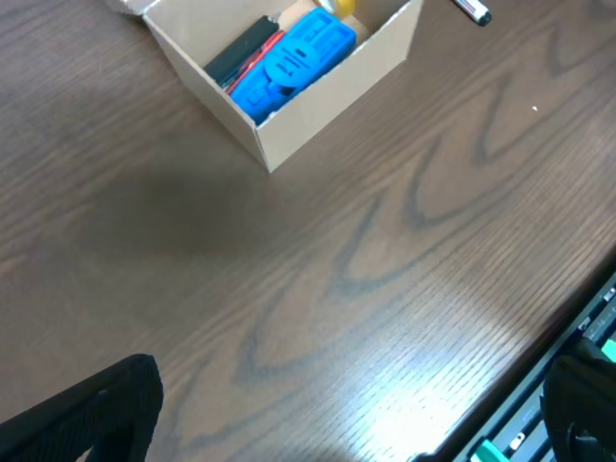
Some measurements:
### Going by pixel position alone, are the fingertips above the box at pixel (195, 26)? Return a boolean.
false

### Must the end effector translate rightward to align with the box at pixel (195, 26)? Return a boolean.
false

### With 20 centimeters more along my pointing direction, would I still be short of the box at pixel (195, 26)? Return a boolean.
true

